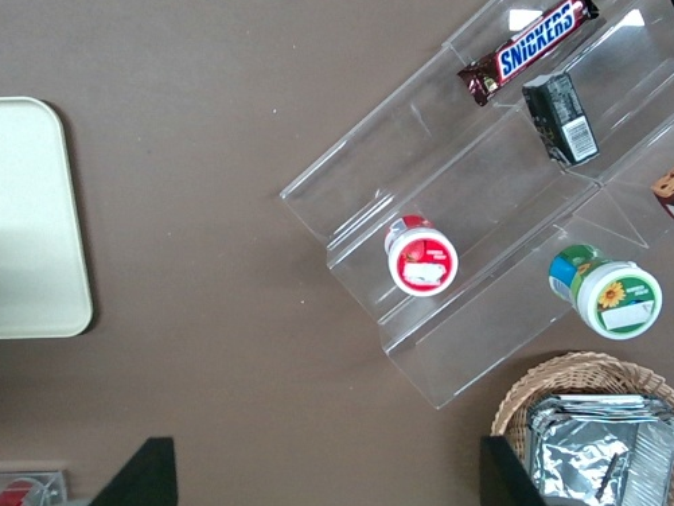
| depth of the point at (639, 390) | 57.6 centimeters |
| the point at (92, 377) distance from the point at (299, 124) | 37.1 centimeters |
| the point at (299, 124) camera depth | 54.5 centimeters |
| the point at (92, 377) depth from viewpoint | 62.4 centimeters |
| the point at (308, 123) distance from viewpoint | 54.4 centimeters |
